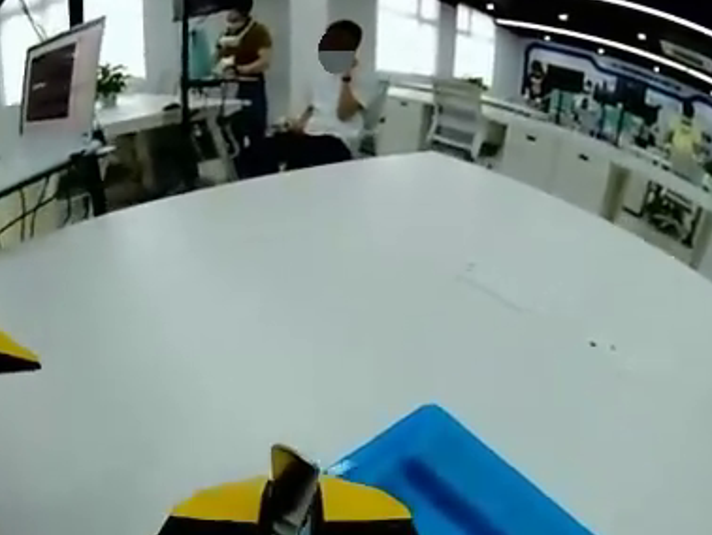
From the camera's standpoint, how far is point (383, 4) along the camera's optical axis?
14.495ft

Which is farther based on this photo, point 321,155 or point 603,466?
point 321,155

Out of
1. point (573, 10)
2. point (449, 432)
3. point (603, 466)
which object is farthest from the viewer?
point (573, 10)

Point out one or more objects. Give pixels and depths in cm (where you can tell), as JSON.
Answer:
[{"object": "container", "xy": [481, 528], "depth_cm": 21.5}, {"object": "tweezers", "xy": [287, 488]}]

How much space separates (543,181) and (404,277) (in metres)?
2.251

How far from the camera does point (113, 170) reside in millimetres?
1922

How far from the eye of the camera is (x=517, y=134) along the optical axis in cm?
238.1

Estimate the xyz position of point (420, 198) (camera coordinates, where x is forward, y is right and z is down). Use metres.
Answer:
(0.758, 0.127, -0.132)

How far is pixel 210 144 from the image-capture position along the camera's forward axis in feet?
7.050

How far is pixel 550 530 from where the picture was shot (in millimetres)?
184

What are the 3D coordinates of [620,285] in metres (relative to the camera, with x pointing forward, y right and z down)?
(0.554, 0.441, 0.024)

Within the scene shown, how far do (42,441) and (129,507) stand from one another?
0.101m

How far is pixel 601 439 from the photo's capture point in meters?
0.293

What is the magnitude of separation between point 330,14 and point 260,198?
3.388 m

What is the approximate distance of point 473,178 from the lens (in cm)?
94.9

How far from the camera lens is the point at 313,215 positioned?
0.639 metres

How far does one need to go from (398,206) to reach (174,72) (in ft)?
12.756

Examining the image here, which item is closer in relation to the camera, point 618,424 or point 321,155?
point 618,424
